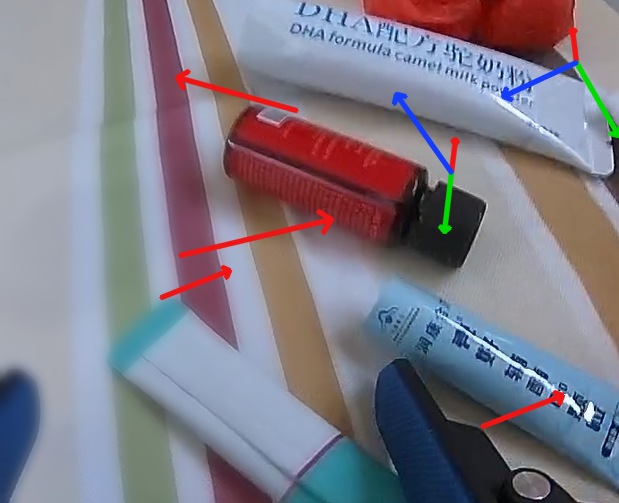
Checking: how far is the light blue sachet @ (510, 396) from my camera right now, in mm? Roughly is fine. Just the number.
113

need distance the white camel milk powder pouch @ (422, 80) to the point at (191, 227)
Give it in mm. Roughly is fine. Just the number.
85

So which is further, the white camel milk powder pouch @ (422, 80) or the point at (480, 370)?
white camel milk powder pouch @ (422, 80)

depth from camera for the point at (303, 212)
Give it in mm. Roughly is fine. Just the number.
156

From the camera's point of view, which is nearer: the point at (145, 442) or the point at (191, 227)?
point at (145, 442)

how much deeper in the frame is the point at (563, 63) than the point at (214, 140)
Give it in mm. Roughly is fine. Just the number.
32

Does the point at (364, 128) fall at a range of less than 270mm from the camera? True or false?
True.

